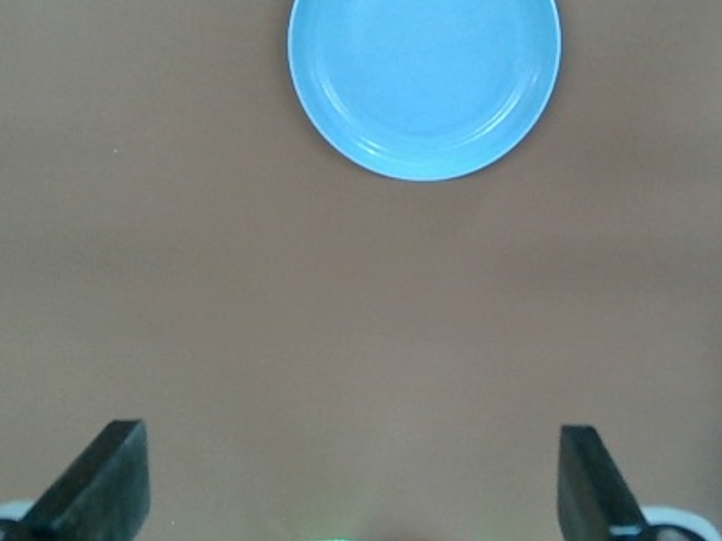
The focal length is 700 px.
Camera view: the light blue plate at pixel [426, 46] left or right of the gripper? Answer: From the hand's current position, the light blue plate at pixel [426, 46] is to the right.
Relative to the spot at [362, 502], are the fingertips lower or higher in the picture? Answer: In the picture, the fingertips appear higher than the spot at [362, 502].
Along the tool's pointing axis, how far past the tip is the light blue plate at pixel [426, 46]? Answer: Measured along the approach axis, the fingertips are short of the light blue plate at pixel [426, 46] by 15.1 inches.
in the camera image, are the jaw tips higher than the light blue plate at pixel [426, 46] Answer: No.
